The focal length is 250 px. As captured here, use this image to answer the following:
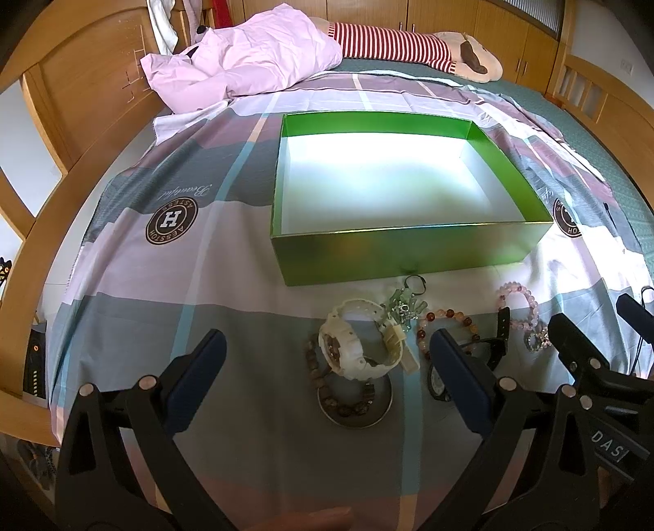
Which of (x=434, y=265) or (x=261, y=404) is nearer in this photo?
(x=261, y=404)

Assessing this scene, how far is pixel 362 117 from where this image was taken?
11.30 inches

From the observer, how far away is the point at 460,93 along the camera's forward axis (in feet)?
1.77

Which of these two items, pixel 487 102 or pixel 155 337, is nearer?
pixel 155 337

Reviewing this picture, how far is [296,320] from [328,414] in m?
0.08

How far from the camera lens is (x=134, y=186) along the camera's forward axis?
0.989ft

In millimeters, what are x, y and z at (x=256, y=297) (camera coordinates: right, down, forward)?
(-63, 34, 220)

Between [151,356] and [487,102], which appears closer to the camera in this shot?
[151,356]

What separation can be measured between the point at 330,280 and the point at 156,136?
19.77 inches

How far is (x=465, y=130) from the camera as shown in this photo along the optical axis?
11.72 inches

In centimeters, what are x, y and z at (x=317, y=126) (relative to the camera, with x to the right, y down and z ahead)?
(-1.2, -17.3, 29.4)

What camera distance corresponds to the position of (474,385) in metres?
0.07

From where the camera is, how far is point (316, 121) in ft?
0.94

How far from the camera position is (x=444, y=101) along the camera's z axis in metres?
0.50

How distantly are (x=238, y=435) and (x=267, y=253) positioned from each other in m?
0.17

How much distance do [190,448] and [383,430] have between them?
0.16 meters

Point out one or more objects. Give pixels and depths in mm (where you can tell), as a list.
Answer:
- plaid bedsheet [164,286]: 226 mm
- white watch [352,347]: 156 mm
- empty green box [409,255]: 200 mm
- amber bead bracelet [449,314]
- striped plush toy [409,45]
- pink blanket [245,61]: 451 mm

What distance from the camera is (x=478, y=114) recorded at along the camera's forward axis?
0.46m
